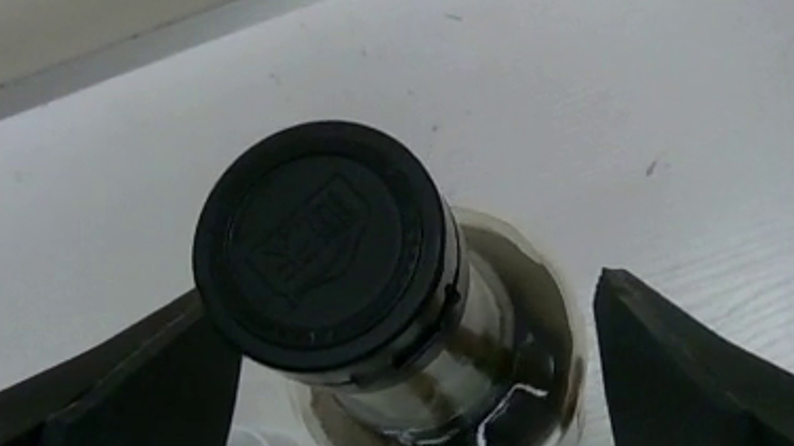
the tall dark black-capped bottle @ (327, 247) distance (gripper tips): 6 centimetres
